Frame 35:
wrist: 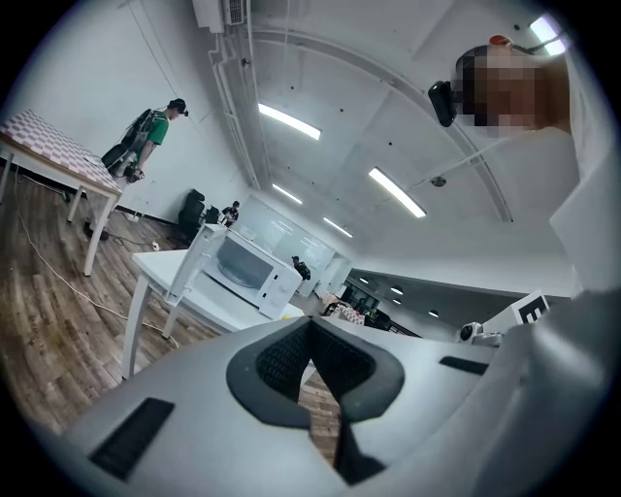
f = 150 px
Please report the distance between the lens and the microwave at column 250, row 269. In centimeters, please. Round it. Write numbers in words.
Seventy-eight centimetres.
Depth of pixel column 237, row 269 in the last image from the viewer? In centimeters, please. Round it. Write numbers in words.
Eighty centimetres.
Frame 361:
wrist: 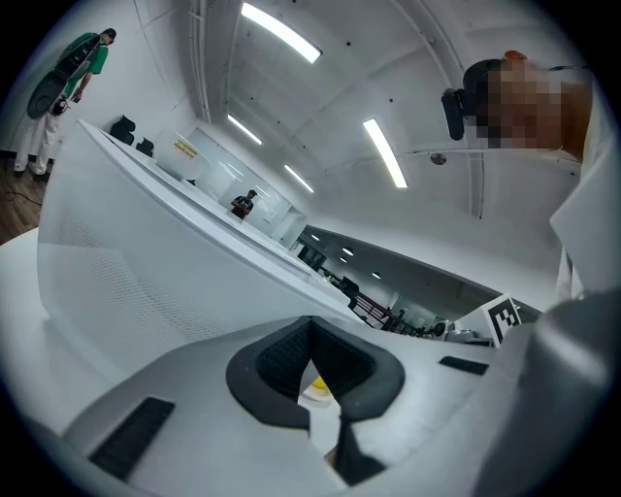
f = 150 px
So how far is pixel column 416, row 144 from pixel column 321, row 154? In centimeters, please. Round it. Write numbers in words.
Two hundred seventy-three centimetres.
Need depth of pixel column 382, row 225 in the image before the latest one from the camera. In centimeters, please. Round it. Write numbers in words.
Four hundred eighty-four centimetres.
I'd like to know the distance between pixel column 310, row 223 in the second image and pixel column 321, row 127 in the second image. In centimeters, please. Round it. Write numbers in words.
Three hundred twenty-eight centimetres.
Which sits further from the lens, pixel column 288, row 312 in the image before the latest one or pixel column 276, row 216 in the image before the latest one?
Pixel column 276, row 216 in the image before the latest one.
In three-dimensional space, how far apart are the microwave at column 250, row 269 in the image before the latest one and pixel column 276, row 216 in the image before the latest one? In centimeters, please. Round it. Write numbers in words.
Five hundred thirty centimetres.
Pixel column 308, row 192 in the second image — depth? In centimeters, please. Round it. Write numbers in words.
Five hundred forty-nine centimetres.
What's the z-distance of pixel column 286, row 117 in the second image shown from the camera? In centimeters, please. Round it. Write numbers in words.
Three hundred twenty-two centimetres.
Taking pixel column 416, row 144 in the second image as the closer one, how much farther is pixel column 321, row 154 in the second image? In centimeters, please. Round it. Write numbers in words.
Two hundred five centimetres.
